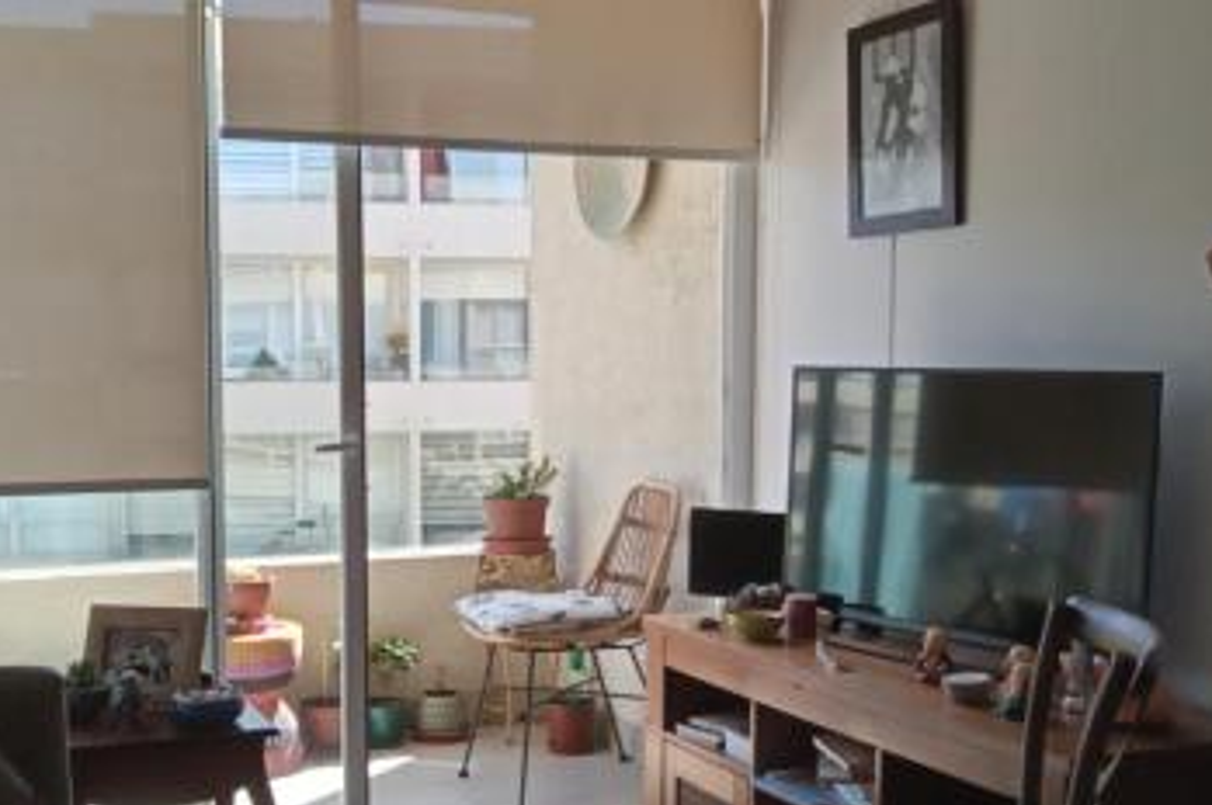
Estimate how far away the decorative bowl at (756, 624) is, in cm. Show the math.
Edges: (724, 624), (781, 627)
Real size ≈ 12.5 cm
Size in pixels = √((781 − 724)² + (627 − 624)²) = 57 px
Focal length ≈ 1460 px
Depth = focal length × real size / size in pixels = 1460 × 12.5 / 57 = 320.2 cm
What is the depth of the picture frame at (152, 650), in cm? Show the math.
Edges: (84, 639), (205, 647)
Real size ≈ 26.1 cm
Size in pixels = √((205 − 84)² + (647 − 639)²) = 121 px
Depth = focal length × real size / size in pixels = 1460 × 26.1 / 121 = 314.9 cm
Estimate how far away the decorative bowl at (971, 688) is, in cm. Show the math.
Edges: (940, 686), (996, 689)
Real size ≈ 9.9 cm
Size in pixels = √((996 − 940)² + (689 − 686)²) = 56 px
Depth = focal length × real size / size in pixels = 1460 × 9.9 / 56 = 258.1 cm
